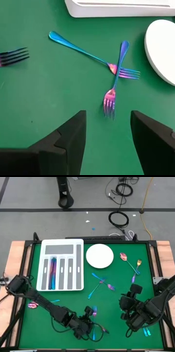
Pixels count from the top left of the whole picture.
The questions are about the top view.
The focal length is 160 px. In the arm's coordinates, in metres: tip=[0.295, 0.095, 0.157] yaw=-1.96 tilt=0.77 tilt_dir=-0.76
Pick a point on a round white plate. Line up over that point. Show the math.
Round white plate: at (174, 53)
Spot straight below the gripper: (65, 131)
Gap right in the image ≈ 0.286 m
Gap up in the image ≈ 0.217 m
Image right, in the arm's axes = (cos(yaw), sin(yaw)) = (cos(-1.96), sin(-1.96)) = (-0.379, -0.925)
Image up, in the arm's axes = (-sin(yaw), cos(yaw)) = (0.925, -0.379)
Move = gap right × image right + gap up × image up = 0.286 × (-0.379, -0.925) + 0.217 × (0.925, -0.379) = (0.092, -0.347) m
Target = tip + move = (0.295, 0.095) + (0.092, -0.347) = (0.387, -0.252) m
Distance to move = √(0.092² + (-0.347)²) = 0.359 m
Lined up before the move (within 0.02 m)? 0.359 ≥ 0.02, so no
